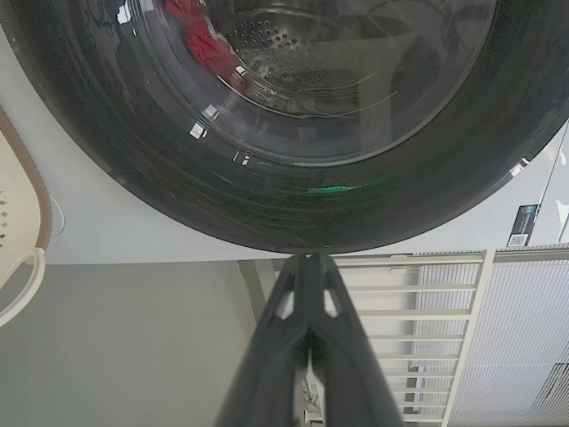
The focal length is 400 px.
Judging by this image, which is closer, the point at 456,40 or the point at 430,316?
the point at 456,40

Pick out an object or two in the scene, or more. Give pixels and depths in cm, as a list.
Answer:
- door (96,119): 38.8 cm

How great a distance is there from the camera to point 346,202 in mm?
430

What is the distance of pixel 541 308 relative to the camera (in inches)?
73.67

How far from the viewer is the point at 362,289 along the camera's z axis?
73.95 inches

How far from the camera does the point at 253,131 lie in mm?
445

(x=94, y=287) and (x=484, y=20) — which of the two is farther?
(x=94, y=287)

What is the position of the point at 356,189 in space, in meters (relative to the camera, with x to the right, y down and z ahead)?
(0.078, -0.025, 0.423)

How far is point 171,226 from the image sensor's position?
523mm

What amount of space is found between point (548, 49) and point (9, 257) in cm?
57.1

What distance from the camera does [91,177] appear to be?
1.585 feet

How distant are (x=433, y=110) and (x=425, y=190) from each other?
0.261 ft

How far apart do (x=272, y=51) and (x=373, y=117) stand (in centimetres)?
13.2

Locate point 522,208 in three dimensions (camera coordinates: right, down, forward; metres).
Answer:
(0.285, -0.006, 0.456)

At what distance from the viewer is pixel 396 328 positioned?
202.1 centimetres

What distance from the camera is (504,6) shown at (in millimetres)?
317

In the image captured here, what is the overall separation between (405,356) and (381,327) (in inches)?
12.21

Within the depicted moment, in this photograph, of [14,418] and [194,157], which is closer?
[194,157]
